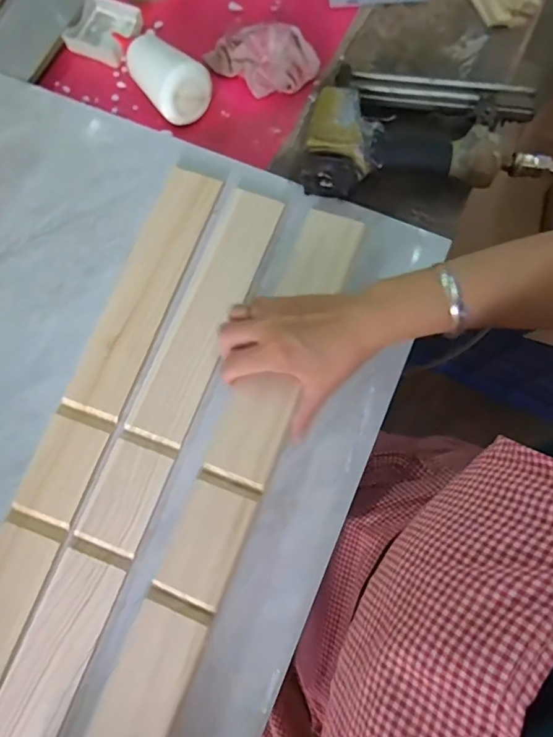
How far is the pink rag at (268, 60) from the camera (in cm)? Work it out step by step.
Opposite edges: (202, 59), (319, 59)
Actual size ≈ 13.4 cm
Size in the image = 319 − 202 = 117 px
Focal length ≈ 470 px
Depth = focal length × actual size / size in the image = 470 × 13.4 / 117 = 53.8 cm
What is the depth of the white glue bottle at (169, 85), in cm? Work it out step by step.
Opposite edges: (136, 37), (201, 117)
Actual size ≈ 11.7 cm
Size in the image = √((201 − 136)² + (117 − 37)²) = 103 px
Depth = focal length × actual size / size in the image = 470 × 11.7 / 103 = 53.4 cm
